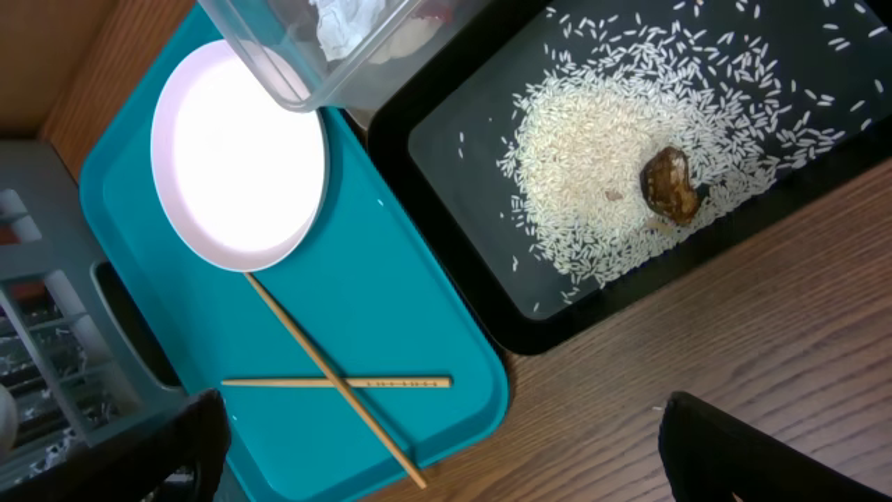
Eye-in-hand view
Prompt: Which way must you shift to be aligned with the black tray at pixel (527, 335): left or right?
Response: Right

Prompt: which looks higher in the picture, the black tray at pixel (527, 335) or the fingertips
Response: The black tray at pixel (527, 335)

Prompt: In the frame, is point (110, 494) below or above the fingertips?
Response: Below

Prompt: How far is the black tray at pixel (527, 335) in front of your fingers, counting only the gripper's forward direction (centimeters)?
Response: 18.6 centimeters

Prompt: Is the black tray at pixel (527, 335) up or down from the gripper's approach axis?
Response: Down

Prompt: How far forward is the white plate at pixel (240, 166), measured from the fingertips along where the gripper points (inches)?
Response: 12.2 inches

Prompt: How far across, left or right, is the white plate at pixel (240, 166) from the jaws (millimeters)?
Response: 175 millimeters left

